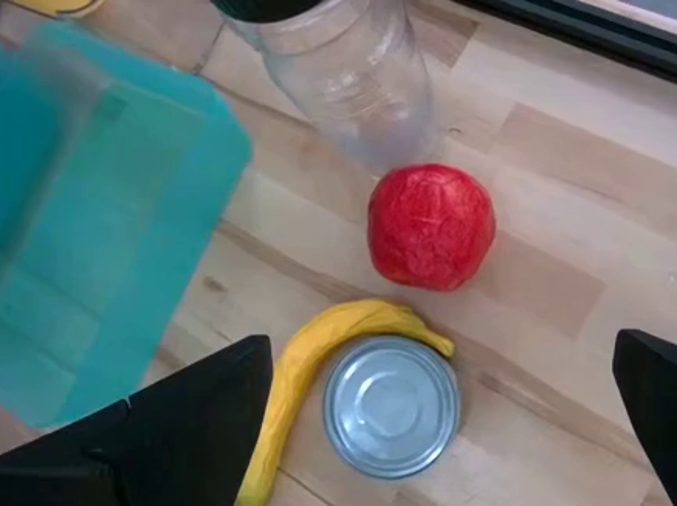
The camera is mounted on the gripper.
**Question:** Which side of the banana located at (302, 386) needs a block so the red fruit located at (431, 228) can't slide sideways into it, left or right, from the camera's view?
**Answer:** Right

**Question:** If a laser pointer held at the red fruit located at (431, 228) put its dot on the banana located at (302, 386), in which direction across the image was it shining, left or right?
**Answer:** Left

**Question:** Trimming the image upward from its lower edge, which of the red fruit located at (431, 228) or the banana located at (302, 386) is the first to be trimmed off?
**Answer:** The banana

